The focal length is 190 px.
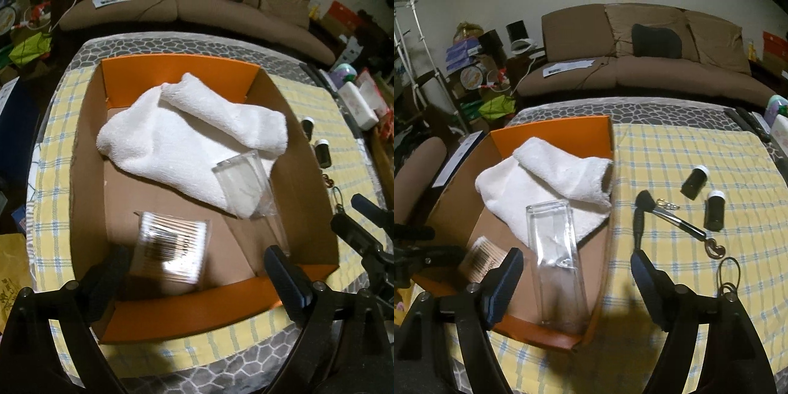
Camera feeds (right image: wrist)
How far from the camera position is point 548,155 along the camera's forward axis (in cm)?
26.1

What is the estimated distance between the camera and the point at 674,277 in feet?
0.658

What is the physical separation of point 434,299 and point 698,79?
47.22 inches

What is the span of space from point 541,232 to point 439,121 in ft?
2.936

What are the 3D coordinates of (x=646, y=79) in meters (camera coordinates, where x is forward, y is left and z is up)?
(0.812, -0.305, 0.619)

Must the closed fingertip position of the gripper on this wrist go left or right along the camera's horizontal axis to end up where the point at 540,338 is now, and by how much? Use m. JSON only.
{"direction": "left", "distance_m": 0.029}

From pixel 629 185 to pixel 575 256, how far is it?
0.480 feet

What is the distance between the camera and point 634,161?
33.6cm

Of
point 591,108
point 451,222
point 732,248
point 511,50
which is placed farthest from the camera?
point 511,50

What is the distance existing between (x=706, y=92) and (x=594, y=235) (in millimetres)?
1054

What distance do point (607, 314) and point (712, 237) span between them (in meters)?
0.178

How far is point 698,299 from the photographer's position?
6.8 cm

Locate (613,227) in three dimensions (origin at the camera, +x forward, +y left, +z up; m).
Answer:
(0.251, -0.031, -0.042)

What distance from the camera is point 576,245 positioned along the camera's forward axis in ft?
0.715

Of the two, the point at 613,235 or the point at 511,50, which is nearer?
the point at 613,235

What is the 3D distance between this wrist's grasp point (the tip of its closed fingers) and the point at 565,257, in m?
0.091

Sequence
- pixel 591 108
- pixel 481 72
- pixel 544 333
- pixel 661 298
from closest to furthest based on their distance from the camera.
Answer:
pixel 661 298 → pixel 544 333 → pixel 591 108 → pixel 481 72

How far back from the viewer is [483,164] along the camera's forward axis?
0.306 m

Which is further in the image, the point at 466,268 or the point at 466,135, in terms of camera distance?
the point at 466,135

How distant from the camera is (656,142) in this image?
0.364m

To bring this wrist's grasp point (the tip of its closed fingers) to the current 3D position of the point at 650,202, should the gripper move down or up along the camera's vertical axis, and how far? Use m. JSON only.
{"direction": "up", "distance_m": 0.031}

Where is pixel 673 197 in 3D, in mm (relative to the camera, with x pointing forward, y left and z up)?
(275, -130, 0)

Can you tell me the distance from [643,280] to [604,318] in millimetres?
126

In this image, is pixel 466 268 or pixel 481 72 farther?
pixel 481 72

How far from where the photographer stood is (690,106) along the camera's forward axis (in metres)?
0.469

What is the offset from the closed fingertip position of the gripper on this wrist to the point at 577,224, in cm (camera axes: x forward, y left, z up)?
(9.9, 0.7, 0.6)

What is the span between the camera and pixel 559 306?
0.193 meters
